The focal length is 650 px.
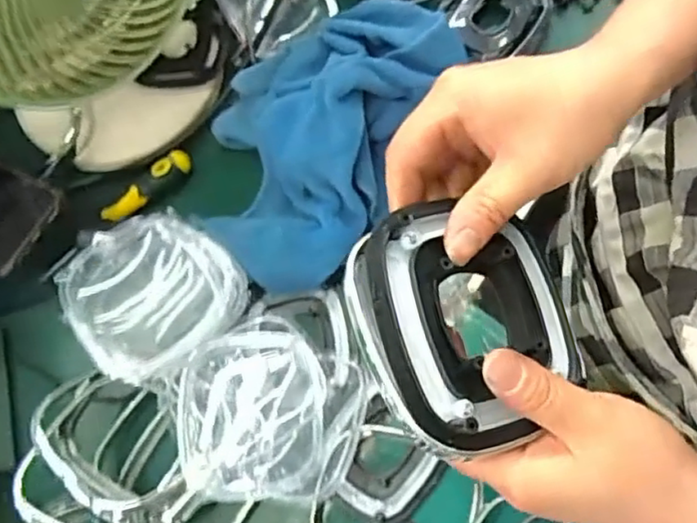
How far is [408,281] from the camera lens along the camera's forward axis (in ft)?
0.941

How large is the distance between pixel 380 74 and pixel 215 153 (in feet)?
0.562

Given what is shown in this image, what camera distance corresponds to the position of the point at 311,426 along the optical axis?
49.1cm

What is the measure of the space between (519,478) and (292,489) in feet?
0.744

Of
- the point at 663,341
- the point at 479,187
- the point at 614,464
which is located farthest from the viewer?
the point at 663,341

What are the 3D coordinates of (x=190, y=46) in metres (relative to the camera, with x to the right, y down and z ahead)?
(-0.141, -0.197, 0.623)

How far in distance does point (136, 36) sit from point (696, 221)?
0.405 metres

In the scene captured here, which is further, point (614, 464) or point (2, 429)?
point (2, 429)

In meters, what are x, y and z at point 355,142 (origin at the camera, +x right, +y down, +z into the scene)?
(0.008, -0.097, 0.536)

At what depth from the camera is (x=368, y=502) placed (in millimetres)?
491

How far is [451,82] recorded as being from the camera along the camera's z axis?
285 mm

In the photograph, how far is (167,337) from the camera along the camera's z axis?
0.502 m

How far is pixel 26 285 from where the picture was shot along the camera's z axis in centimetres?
62.2

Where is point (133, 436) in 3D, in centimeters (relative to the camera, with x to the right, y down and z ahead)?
(-16.6, 13.8, 54.8)

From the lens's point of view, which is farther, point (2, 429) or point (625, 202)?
point (2, 429)

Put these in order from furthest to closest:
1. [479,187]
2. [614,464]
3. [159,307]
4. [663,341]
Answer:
[159,307] → [663,341] → [479,187] → [614,464]

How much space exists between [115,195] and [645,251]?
1.556 feet

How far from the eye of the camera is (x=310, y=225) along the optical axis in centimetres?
54.9

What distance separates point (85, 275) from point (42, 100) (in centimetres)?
13.1

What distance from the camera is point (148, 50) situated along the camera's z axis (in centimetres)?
50.9

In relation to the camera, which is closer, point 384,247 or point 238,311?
point 384,247

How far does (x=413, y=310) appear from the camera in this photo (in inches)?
11.21

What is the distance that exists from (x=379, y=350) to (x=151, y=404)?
320mm
